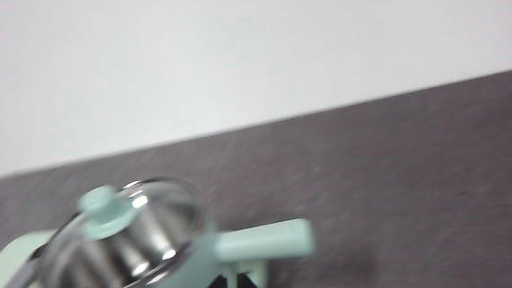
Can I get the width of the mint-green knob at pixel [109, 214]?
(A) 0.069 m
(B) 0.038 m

B

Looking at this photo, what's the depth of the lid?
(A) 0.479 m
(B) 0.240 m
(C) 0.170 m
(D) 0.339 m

D

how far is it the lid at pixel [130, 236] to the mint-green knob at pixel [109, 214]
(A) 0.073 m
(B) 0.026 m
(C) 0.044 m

B

